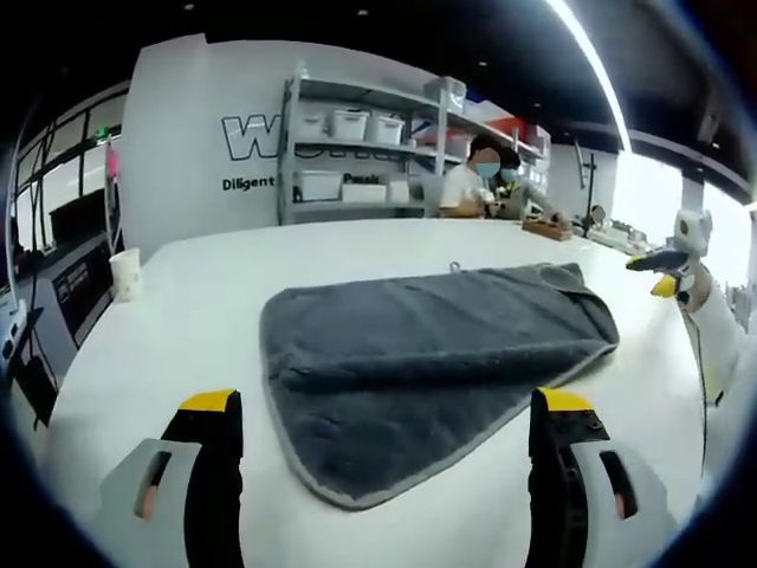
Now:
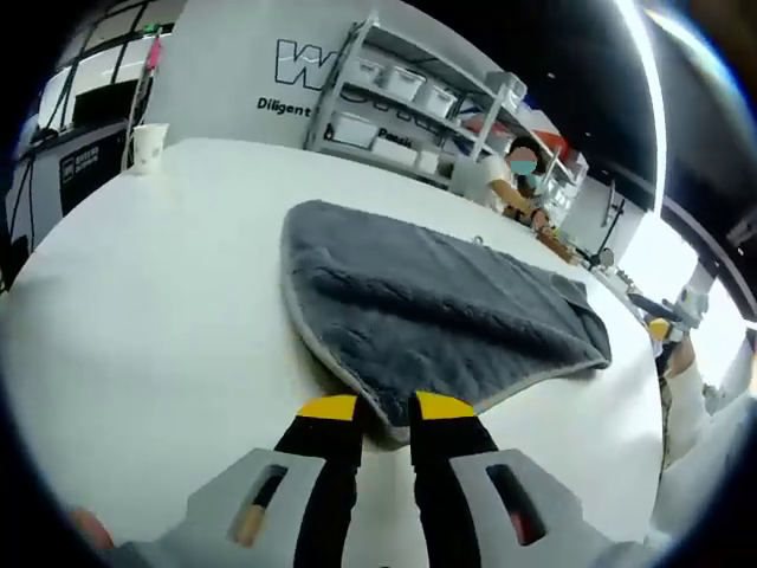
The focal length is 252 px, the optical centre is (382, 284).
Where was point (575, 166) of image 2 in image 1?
[537, 140]
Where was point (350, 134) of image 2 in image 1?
[317, 190]
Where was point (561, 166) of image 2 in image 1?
[524, 146]
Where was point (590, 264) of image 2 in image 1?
[584, 229]
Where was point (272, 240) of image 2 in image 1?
[252, 345]
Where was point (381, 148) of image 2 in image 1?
[350, 194]
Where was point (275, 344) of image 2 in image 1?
[267, 440]
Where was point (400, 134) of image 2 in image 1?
[364, 173]
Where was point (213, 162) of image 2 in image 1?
[190, 270]
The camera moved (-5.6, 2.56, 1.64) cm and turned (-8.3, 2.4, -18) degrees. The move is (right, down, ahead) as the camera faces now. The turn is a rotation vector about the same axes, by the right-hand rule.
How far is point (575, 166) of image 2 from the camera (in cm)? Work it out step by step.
Match in image 1: (537, 140)
Lens distortion: too large to triangulate
Estimated depth ~ 355.0 cm
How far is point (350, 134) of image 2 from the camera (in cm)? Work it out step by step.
Match in image 1: (317, 190)
Lens distortion: too large to triangulate
Estimated depth ~ 191.4 cm
